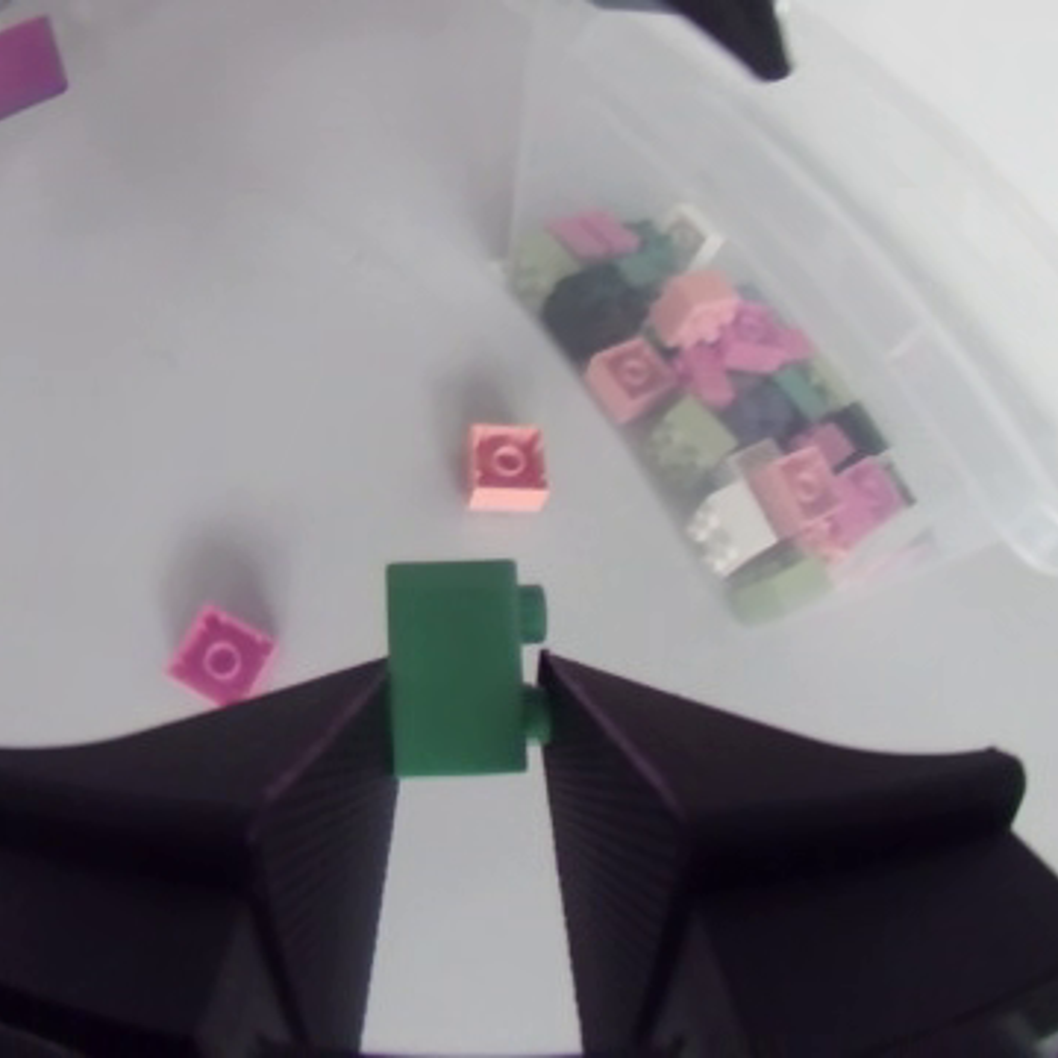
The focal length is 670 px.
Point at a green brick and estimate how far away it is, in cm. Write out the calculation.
Pixel: (459, 674)
Edges: (464, 562), (469, 774)
Size in pixels = √((469 − 464)² + (774 − 562)²) = 212 px
True size ≈ 3.2 cm
Distance from the camera = focal length × true size / size in pixels = 670 × 3.2 / 212 = 10.1 cm
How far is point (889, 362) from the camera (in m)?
0.147
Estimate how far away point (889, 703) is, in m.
0.276
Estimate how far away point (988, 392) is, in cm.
12.5
